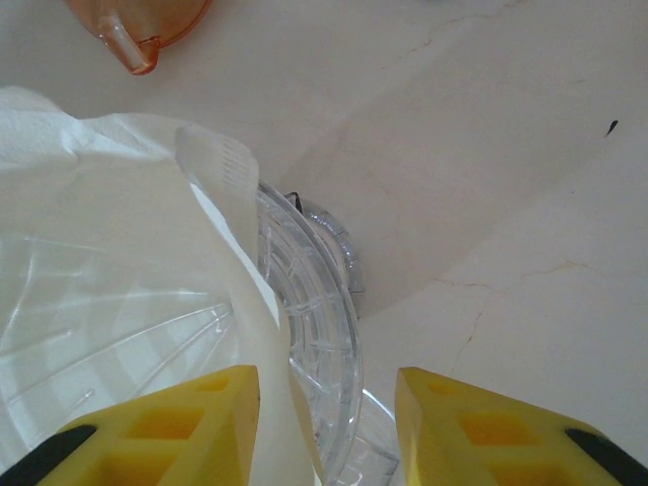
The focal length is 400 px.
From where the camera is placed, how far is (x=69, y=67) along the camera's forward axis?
0.909 feet

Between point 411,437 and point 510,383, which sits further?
point 510,383

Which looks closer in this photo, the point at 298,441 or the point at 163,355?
the point at 298,441

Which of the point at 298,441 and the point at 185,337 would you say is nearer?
the point at 298,441

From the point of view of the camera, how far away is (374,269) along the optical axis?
10.16 inches

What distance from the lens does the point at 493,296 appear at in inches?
9.85

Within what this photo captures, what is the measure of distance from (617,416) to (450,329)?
0.374ft

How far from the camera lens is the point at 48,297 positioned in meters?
0.113

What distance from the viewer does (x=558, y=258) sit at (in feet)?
0.805

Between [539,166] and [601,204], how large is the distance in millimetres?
44

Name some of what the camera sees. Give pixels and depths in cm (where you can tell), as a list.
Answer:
- filter (100,203)
- orange scoop (137,20): 23.0 cm
- dripper (317,315)

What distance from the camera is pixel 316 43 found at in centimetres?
25.8

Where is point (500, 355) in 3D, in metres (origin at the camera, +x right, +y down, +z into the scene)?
(0.113, 0.072, 0.251)

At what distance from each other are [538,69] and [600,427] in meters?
0.226

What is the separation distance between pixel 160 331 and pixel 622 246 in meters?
0.263

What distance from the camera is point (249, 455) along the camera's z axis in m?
0.085

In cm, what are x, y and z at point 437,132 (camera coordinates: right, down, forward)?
(7.3, -7.0, 25.1)

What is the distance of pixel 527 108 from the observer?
245 millimetres
